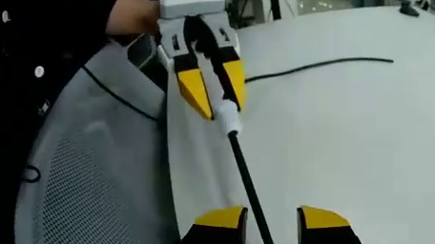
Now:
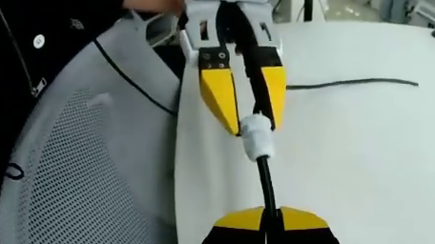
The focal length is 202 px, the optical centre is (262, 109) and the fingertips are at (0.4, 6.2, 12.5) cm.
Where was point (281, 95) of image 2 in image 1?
[242, 82]
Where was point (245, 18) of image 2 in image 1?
[207, 27]
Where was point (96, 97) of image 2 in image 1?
[93, 116]
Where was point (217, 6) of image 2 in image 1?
[183, 21]
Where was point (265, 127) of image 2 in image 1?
[232, 109]
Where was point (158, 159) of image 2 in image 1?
[153, 163]
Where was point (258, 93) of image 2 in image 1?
[224, 84]
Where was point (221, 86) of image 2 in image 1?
[194, 82]
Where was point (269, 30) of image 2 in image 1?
[227, 33]
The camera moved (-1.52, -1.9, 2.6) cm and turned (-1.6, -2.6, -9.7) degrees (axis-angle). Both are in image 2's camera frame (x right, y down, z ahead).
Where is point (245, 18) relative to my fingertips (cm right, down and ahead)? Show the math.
Same point in image 1: (207, 27)
Lens distortion: too large to triangulate
Depth ≈ 17.7 cm
Right of the camera ≈ -1.6 cm
Down from the camera ≈ -8.7 cm
Offset = (right, down, depth) - fingertips = (-1.6, -8.7, 17.7) - (0.4, 6.2, 12.5) = (-2.0, -14.9, 5.2) cm
Between the fingers? no
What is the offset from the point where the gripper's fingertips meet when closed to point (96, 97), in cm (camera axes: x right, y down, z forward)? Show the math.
Same point in image 1: (93, 116)
Lens distortion: too large to triangulate
Depth ≈ 17.3 cm
Right of the camera ≈ -18.9 cm
Down from the camera ≈ -1.4 cm
Offset = (right, down, depth) - fingertips = (-18.9, -1.4, 17.3) - (0.4, 6.2, 12.5) = (-19.3, -7.6, 4.8) cm
Between the fingers? no
